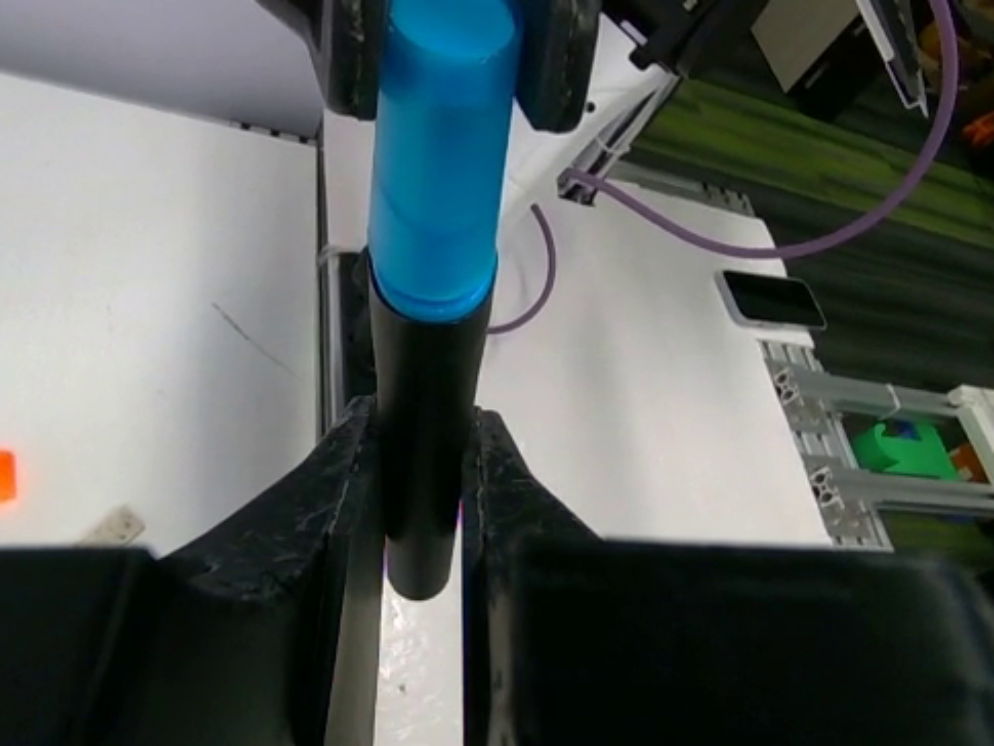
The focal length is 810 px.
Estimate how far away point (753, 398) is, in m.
0.867
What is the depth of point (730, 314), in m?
0.934
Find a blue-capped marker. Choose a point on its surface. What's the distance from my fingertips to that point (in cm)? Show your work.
Where the fingertips would meet: pixel (426, 421), depth ≈ 14.9 cm
Blue-capped marker: pixel (451, 17), depth ≈ 8.1 cm
Forward = object depth − fingertip depth = 8.1 − 14.9 = -6.8 cm
Right of the fingertips ≈ 0.5 cm
Down from the fingertips ≈ -4.8 cm
Total distance = √(forward² + right² + down²) = √((-6.8)² + 0.5² + (-4.8)²) = 8.3 cm
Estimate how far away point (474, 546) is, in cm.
8.5
